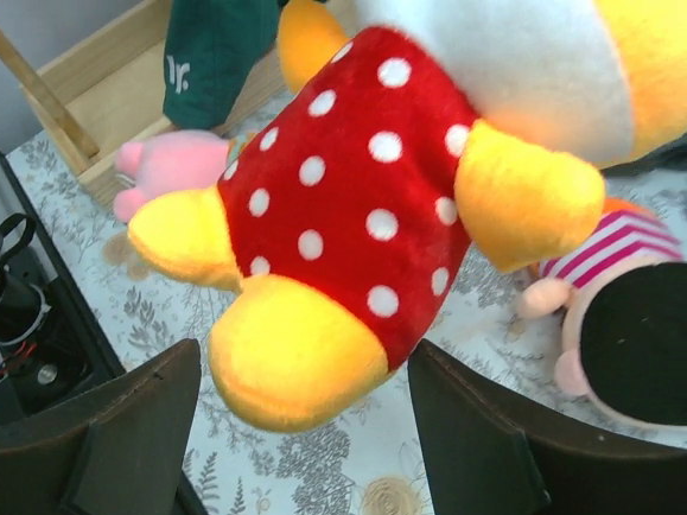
Give the lateral move that would center the gripper on the pink-striped shirt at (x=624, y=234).
=> Right: 205 millimeters
State whether the pink doll at (x=619, y=285) appears left or right of the gripper.
=> Right
Is the yellow doll at (x=451, y=127) within a radius of 200 millimeters around the gripper fingertips?
=> Yes
What's the remaining forward stroke to the pink-striped shirt?
=> ~138 millimeters
Please estimate how far the pink doll at (x=619, y=285) lies ahead of the gripper tips along its pointing axis.
=> ~103 millimeters
